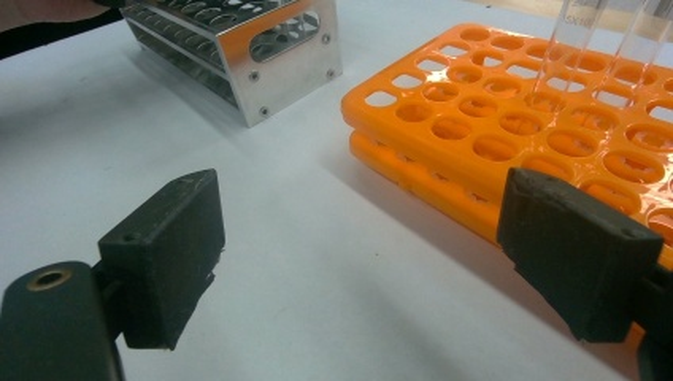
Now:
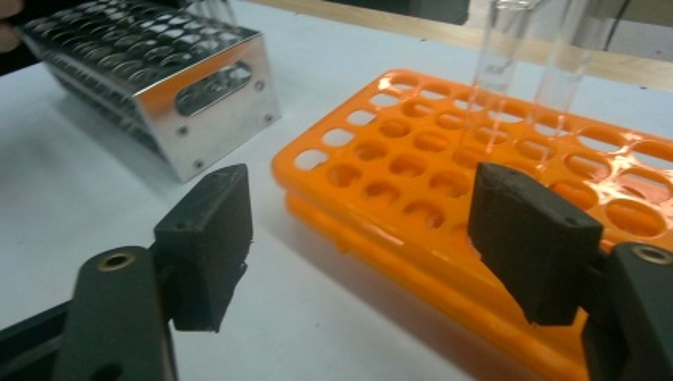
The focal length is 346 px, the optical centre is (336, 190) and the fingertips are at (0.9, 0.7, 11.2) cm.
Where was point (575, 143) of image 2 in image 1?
[660, 92]
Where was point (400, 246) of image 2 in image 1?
[470, 175]
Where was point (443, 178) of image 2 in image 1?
[515, 117]
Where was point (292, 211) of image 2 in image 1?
[355, 151]
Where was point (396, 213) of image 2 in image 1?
[466, 145]
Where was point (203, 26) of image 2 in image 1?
out of view
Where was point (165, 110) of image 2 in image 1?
[241, 54]
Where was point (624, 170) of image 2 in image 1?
out of view
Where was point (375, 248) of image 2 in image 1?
[439, 185]
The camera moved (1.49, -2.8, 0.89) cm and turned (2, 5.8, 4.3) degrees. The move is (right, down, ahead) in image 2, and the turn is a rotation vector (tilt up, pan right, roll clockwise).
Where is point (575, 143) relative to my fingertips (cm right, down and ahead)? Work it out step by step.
Same point in image 1: (660, 92)
Lens distortion: small
With the camera's turn undone = (660, 92) rotated by (-2, -5.8, -4.3) degrees = (590, 92)
Shift in y = 92 - 143 = -51 px
Pixels from centre = 92 - 190 = -98 px
Depth = (focal length · move down - pixels from centre · move ahead) / shift = (346 · (-2.8) - (-98) · 0.89) / (-51) = (-968.8 - (-87.22)) / (-51) = -881.58 / (-51) = 17.3 cm
Right of the camera ≈ 12.1 cm
Down from the camera ≈ -2.3 cm
From the fingertips = (right, down, depth) - fingertips = (12.1, -2.3, 17.3) - (0.9, 0.7, 11.2) = (11.2, -3.0, 6.1) cm
If I closed now, would that point be between the fingertips? no
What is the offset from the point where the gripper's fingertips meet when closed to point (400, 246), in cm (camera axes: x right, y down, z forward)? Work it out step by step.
Same point in image 1: (470, 175)
Lens distortion: small
With the camera's turn undone = (470, 175) rotated by (-2, -5.8, -4.3) degrees = (430, 179)
Shift in y = 179 - 246 = -67 px
Pixels from centre = 179 - 190 = -11 px
Depth = (focal length · move down - pixels from centre · move ahead) / shift = (346 · (-2.8) - (-11) · 0.89) / (-67) = (-968.8 - (-9.79)) / (-67) = -959.01 / (-67) = 14.3 cm
Right of the camera = (x - centre x) · depth / focal length = (400 - 336) · 14.3 / 346 = 2.6 cm
Down from the camera = (y - centre y) · depth / focal length = (246 - 190) · 14.3 / 346 = 2.3 cm
From the fingertips = (right, down, depth) - fingertips = (2.6, 2.3, 14.3) - (0.9, 0.7, 11.2) = (1.7, 1.6, 3.1) cm
If I closed now, would that point be between the fingertips? no
